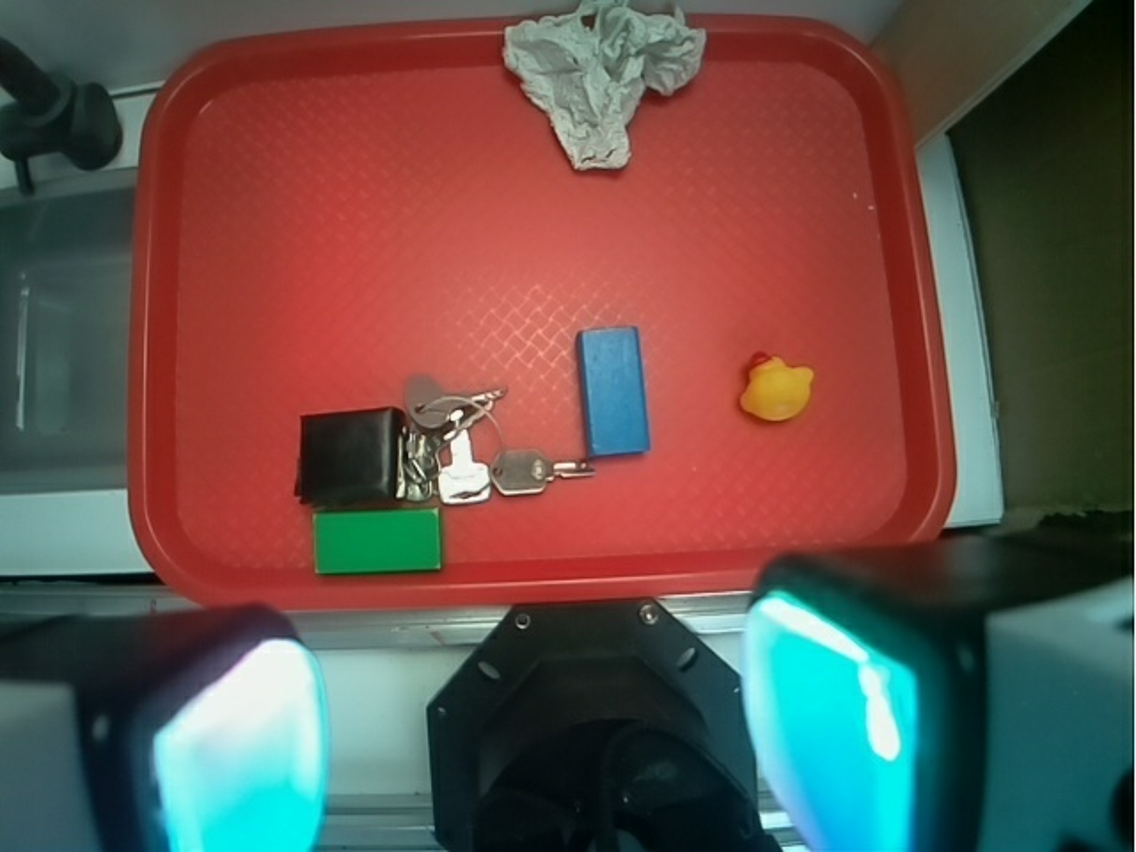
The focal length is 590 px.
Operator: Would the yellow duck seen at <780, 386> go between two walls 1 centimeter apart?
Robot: No
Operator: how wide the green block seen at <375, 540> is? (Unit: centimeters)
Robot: 3 centimeters
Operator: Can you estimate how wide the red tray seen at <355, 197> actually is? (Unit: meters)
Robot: 0.26 meters
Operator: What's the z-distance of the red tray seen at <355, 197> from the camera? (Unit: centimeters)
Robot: 31 centimeters
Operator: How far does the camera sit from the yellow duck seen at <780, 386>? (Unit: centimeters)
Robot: 28 centimeters
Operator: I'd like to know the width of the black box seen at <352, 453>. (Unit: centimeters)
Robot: 5 centimeters
